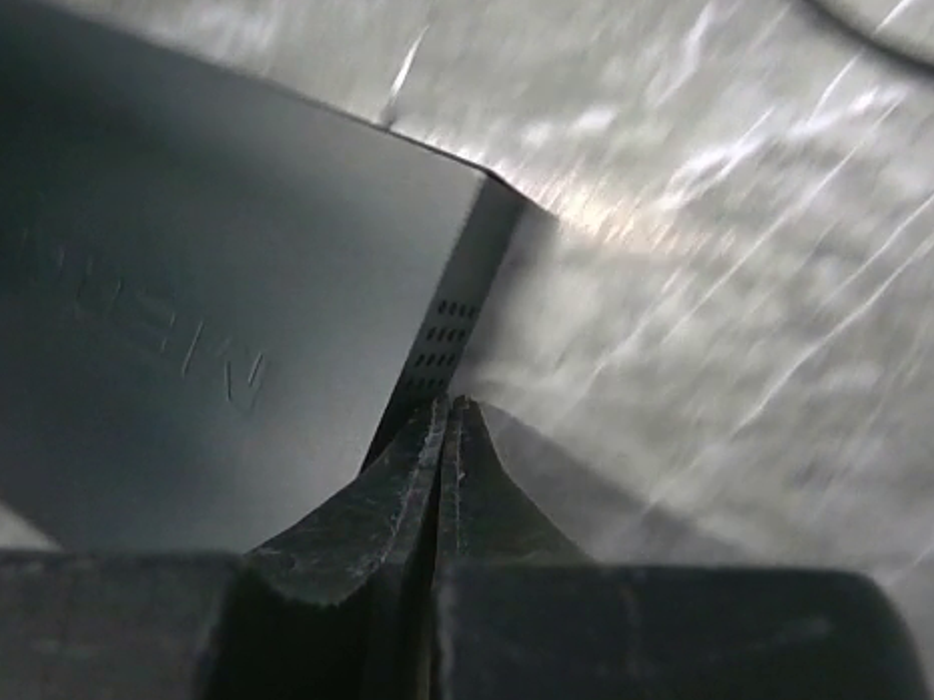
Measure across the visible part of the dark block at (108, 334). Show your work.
Actual size ≈ 10.1 cm
Edges: (39, 524), (207, 64)
Size in the image = √((207 - 39)² + (524 - 64)²) = 490 px
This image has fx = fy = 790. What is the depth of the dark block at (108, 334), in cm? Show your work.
Depth = focal length · actual size / size in the image = 790 · 10.1 / 490 = 16.3 cm
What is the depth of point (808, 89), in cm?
13.4
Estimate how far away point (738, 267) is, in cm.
13.7
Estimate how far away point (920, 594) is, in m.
0.126
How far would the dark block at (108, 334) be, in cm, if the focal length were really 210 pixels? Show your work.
Depth = focal length · actual size / size in the image = 210 · 10.1 / 490 = 4.3 cm
